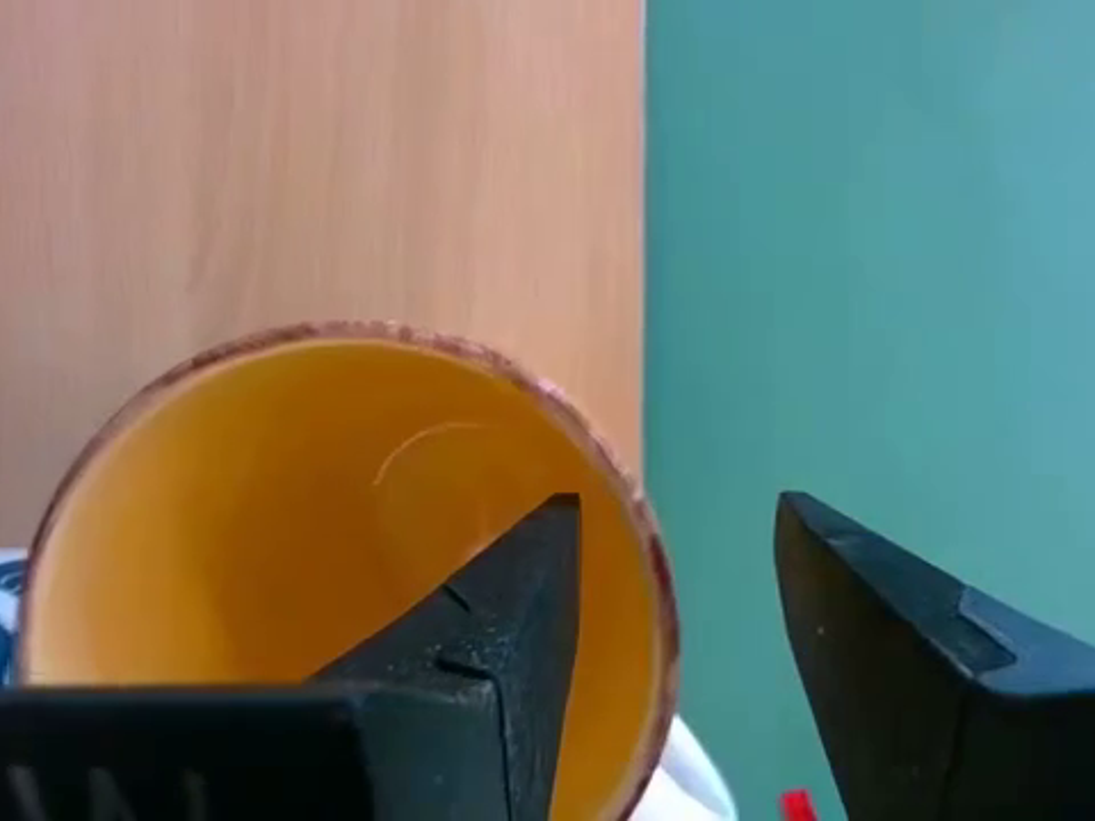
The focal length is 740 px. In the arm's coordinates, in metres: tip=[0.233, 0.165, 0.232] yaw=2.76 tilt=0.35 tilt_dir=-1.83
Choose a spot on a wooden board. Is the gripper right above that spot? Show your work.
Wooden board: pixel (201, 172)
Where the gripper would land: (670, 445)
Offset right in the image ≈ -0.126 m
Offset up in the image ≈ 0.081 m
Image right, in the arm's axes = (cos(yaw), sin(yaw)) = (cos(2.76), sin(2.76)) = (-0.928, 0.372)
Image up, in the arm's axes = (-sin(yaw), cos(yaw)) = (-0.372, -0.928)
Move = offset right * image right + offset up * image up = -0.126 * (-0.928, 0.372) + 0.081 * (-0.372, -0.928) = (0.087, -0.122) m
Target = tip + move = (0.233, 0.165) + (0.087, -0.122) = (0.320, 0.043) m
Length of the move = sqrt(0.087^2 + (-0.122)^2) = 0.150 m
Lined up (within 0.02 m)? 0.150 >= 0.02, so no
